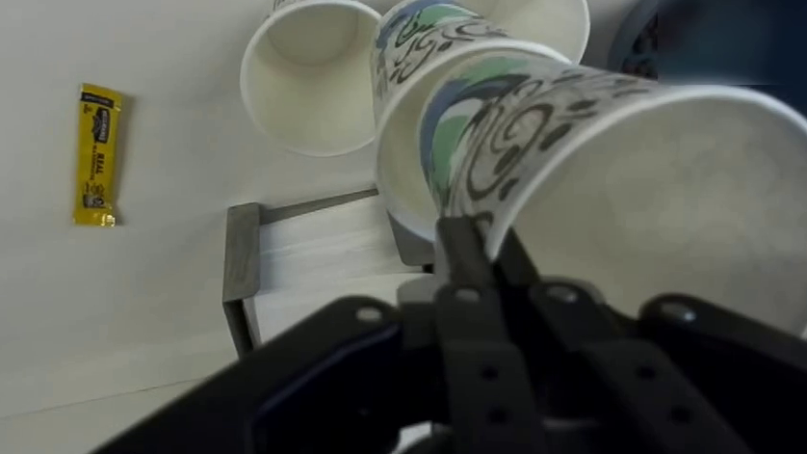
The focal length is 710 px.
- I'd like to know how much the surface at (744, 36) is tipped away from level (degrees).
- approximately 2 degrees
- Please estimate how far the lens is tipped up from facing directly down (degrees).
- approximately 37 degrees
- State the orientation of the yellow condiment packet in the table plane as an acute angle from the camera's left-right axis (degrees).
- approximately 75 degrees
